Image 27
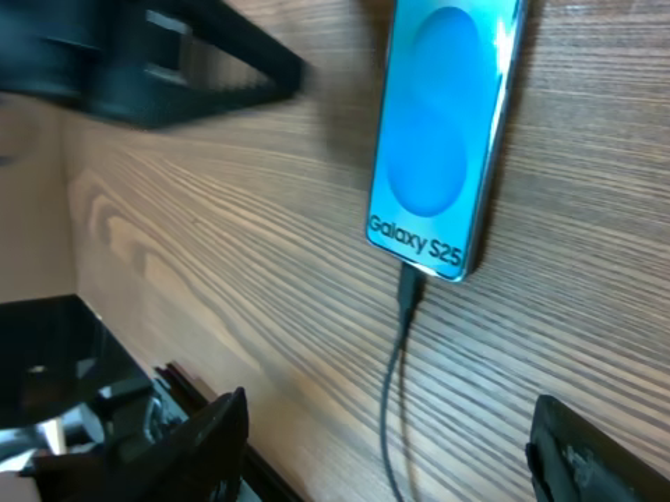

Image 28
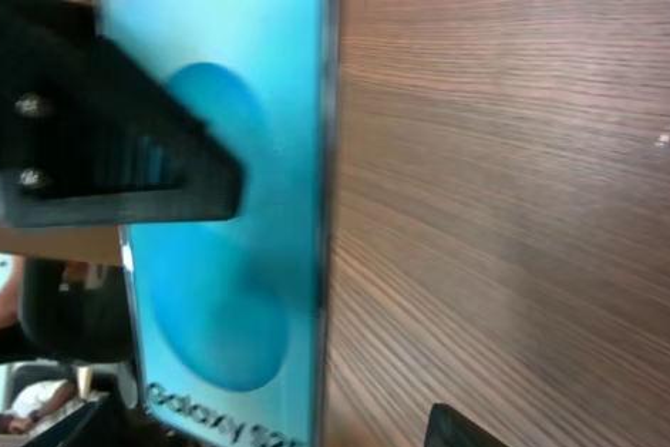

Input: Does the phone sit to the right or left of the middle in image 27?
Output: right
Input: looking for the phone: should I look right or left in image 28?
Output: left
